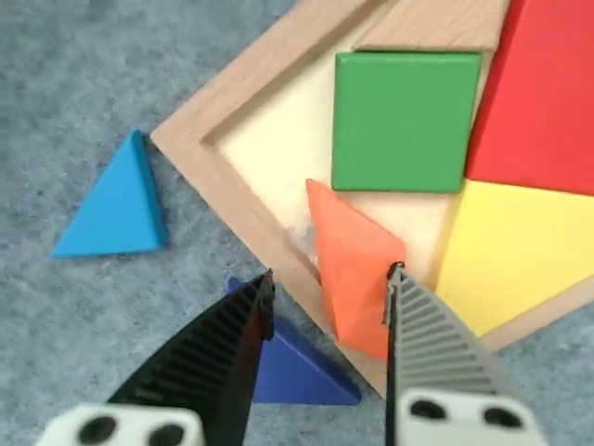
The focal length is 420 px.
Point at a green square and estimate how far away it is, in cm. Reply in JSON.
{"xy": [407, 120], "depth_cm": 10.6}
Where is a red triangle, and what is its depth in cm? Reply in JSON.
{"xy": [548, 93], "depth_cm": 10.4}
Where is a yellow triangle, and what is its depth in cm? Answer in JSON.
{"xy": [520, 252], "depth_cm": 12.2}
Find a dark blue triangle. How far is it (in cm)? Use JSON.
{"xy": [298, 371], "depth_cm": 14.1}
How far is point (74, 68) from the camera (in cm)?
11.3
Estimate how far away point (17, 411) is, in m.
0.16
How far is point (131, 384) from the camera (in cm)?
8.4
